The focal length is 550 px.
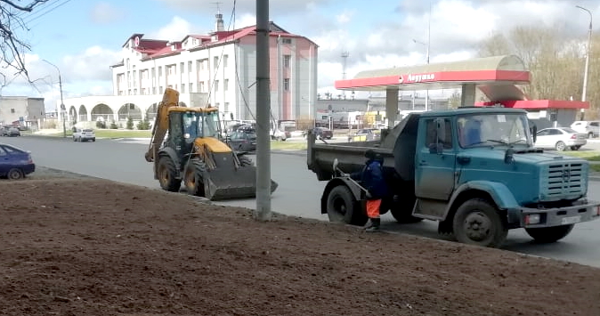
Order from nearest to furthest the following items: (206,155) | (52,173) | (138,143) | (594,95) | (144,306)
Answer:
(144,306), (206,155), (52,173), (138,143), (594,95)

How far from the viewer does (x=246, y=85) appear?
212ft

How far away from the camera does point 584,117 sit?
63.8 metres

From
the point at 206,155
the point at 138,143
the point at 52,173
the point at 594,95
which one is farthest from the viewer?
the point at 594,95

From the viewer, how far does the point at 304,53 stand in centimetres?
7377

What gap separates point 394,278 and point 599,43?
6560cm

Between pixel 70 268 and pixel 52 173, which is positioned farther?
pixel 52 173

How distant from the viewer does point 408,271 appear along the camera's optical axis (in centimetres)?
657

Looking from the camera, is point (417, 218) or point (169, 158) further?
point (169, 158)

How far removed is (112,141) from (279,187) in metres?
39.9

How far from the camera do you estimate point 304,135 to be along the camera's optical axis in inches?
2168

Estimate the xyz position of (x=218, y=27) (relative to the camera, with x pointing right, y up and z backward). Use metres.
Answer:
(-7.69, 12.30, -52.20)

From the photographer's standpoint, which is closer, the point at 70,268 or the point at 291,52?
the point at 70,268

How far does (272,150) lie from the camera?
3512 cm

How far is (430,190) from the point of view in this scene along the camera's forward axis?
938 centimetres

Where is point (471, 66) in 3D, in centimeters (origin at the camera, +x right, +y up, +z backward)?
(1006, 538, -3317)

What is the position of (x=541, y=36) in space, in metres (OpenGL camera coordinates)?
(27.75, 13.89, -65.22)

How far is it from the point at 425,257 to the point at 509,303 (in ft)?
6.54

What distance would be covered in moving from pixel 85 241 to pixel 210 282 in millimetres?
2629

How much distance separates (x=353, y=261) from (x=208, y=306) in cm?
254

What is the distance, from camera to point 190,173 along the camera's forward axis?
50.4 ft

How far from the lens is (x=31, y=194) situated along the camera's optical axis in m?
13.3

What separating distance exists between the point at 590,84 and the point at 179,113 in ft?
192
